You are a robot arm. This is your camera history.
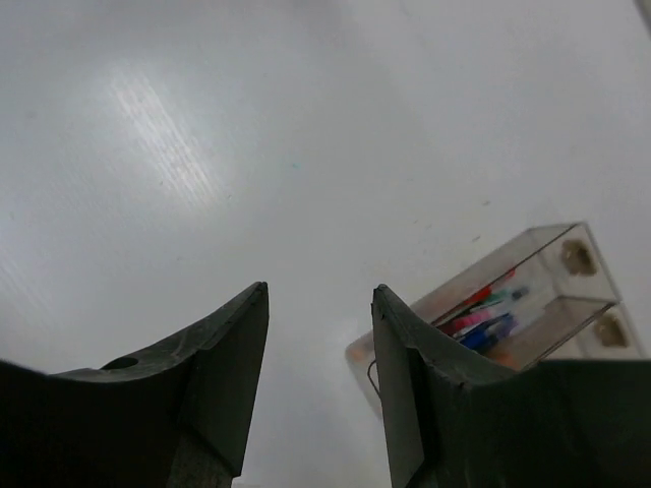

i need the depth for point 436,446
approximately 6.1 centimetres
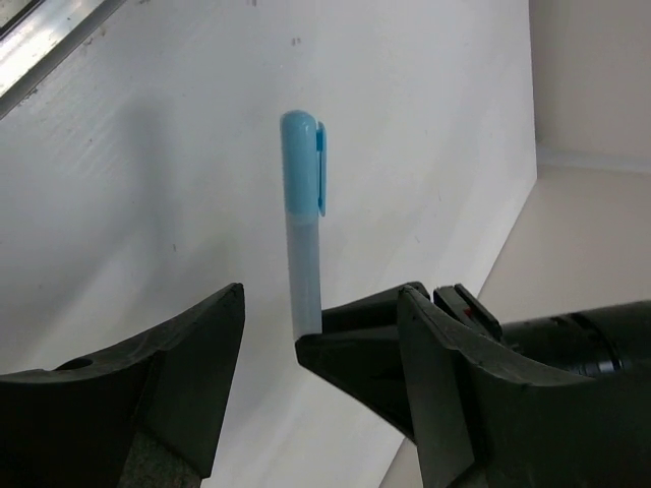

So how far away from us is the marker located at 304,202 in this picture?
approximately 17.2 centimetres
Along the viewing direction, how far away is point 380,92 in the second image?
approximately 36.1 centimetres
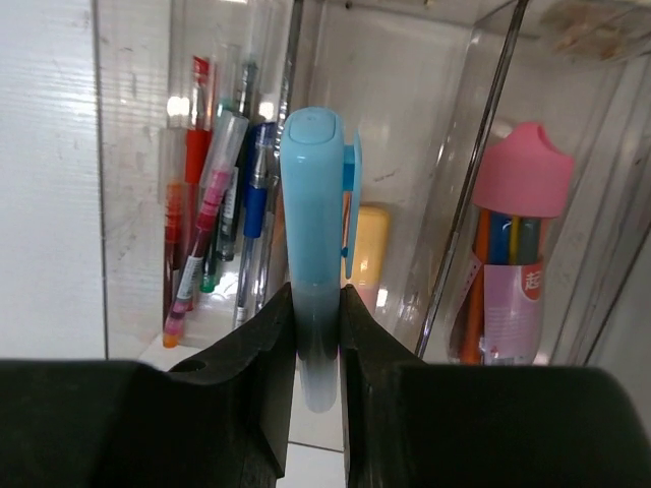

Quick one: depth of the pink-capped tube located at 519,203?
approximately 18.2 centimetres
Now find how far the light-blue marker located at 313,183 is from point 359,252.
approximately 13.6 centimetres
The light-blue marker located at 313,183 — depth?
approximately 8.6 centimetres
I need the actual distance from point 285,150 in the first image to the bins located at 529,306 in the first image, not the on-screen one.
approximately 27.6 centimetres
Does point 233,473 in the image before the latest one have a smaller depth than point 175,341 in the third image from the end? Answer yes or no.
no
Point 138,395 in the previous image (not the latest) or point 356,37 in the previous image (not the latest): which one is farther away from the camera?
point 356,37 in the previous image (not the latest)
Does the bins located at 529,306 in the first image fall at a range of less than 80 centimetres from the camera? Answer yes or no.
yes
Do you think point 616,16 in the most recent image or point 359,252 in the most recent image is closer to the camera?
point 616,16 in the most recent image
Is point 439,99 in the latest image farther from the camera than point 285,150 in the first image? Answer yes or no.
no
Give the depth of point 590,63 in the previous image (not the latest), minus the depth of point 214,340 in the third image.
36.7 centimetres
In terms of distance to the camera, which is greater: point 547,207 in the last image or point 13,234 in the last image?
point 13,234 in the last image
